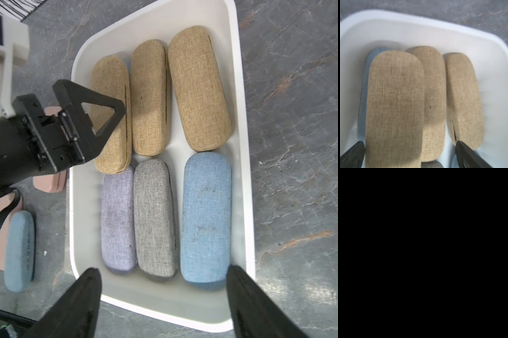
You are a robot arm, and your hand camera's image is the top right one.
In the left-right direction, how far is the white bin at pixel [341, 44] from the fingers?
6.2cm left
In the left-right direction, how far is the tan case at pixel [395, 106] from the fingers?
1.5cm left
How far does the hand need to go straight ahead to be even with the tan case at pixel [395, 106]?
1.8cm
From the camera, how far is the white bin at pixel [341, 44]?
8.9cm
